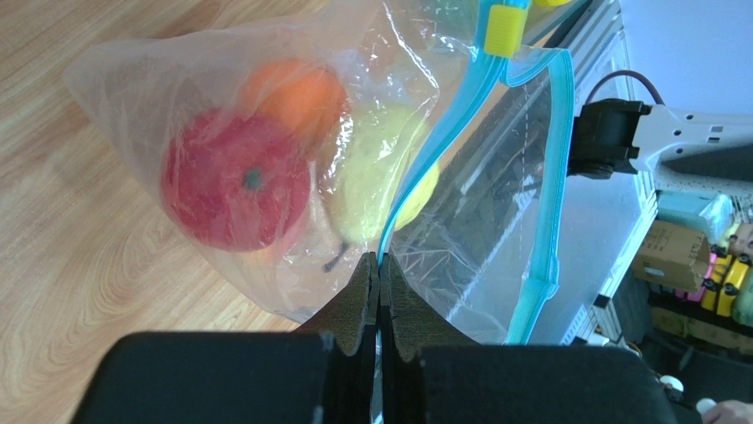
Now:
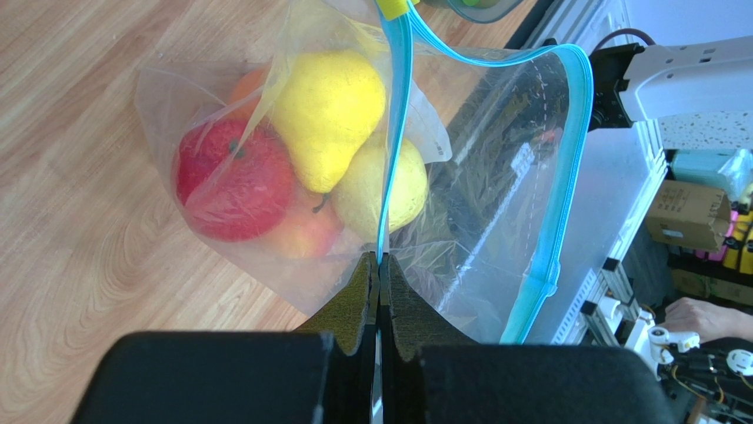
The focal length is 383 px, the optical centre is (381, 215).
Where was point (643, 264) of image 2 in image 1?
[625, 301]
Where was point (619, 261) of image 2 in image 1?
[609, 298]
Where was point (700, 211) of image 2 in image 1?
[682, 252]
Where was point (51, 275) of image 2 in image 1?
[42, 284]
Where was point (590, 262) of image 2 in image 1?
[582, 298]
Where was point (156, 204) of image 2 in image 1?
[160, 215]
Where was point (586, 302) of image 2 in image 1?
[576, 338]
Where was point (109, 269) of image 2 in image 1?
[105, 281]
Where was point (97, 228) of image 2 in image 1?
[97, 237]
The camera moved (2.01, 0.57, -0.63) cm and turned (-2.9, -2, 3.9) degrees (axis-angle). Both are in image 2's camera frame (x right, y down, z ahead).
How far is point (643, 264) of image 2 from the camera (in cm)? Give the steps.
In image 1: (625, 301)
Lens distortion: small
Without the rotation = (625, 301) rotated by (2.9, 2, -3.9) degrees = (647, 265)
Shift in x = 647 - 643 = 4 px, too small to triangulate
Estimated depth: about 328.1 cm
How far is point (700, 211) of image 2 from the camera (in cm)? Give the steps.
In image 1: (682, 252)
Lens distortion: small
Without the rotation = (682, 252) rotated by (2.9, 2, -3.9) degrees = (705, 212)
Shift in x = 705 - 700 = 5 px, too small to triangulate
Estimated depth: about 288.8 cm
